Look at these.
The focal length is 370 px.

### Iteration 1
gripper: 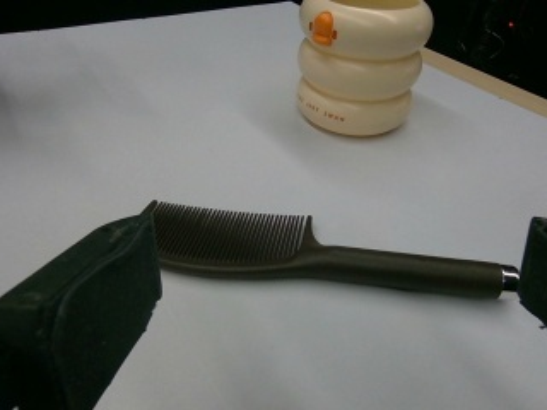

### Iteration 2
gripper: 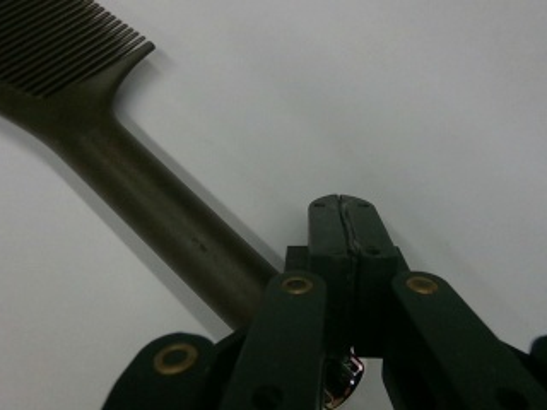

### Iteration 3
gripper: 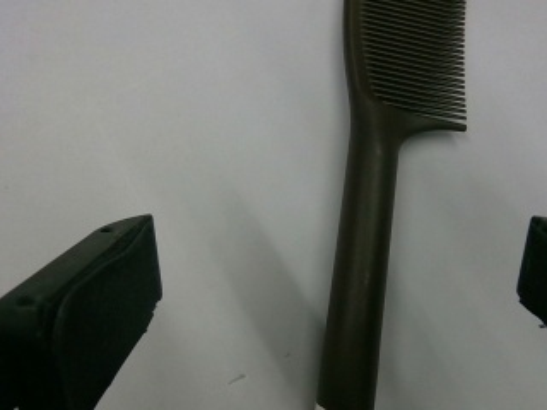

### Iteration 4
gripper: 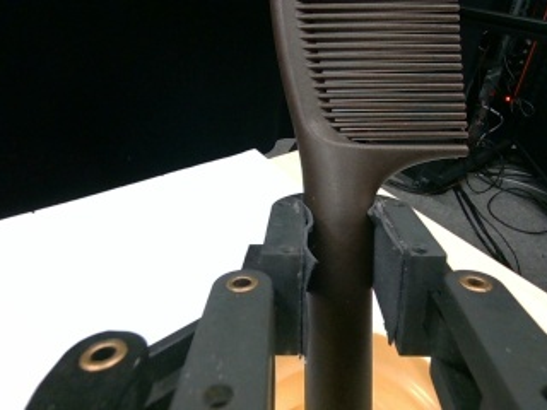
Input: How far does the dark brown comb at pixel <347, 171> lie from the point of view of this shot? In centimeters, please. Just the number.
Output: 9.0
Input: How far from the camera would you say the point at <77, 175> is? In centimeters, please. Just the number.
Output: 57.8
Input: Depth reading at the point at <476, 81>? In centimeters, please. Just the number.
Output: 150.0
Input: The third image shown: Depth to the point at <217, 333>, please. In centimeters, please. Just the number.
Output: 13.7
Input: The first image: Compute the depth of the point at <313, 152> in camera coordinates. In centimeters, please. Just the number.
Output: 29.3
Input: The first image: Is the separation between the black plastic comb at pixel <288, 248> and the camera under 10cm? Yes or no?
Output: no
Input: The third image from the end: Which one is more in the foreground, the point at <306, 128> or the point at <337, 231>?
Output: point at <337, 231>
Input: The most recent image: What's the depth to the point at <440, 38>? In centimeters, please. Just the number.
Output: 8.9
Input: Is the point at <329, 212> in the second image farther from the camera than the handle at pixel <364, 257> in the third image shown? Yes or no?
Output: no
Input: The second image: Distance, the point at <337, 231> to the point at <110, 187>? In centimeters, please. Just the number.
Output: 5.4
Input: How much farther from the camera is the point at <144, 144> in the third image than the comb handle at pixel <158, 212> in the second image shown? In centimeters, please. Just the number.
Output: 6.2
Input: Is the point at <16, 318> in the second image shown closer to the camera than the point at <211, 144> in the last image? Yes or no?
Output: yes
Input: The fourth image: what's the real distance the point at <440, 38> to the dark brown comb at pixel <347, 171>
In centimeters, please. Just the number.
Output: 4.1
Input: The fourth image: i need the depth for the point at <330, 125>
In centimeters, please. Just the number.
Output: 9.2
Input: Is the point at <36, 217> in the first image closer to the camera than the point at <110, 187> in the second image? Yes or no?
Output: no
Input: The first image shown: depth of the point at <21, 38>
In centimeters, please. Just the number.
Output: 46.7
